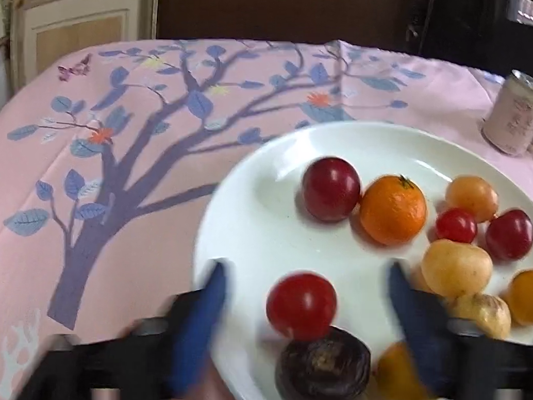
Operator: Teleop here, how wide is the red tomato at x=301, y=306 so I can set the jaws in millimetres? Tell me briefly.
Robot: Around 27 mm, I'd say.
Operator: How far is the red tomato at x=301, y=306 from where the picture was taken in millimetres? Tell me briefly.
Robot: Estimated at 115 mm.
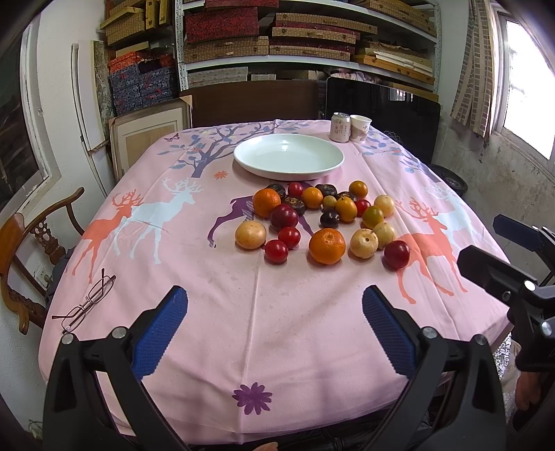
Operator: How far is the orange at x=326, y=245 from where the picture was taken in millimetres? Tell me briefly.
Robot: Estimated at 262 mm.
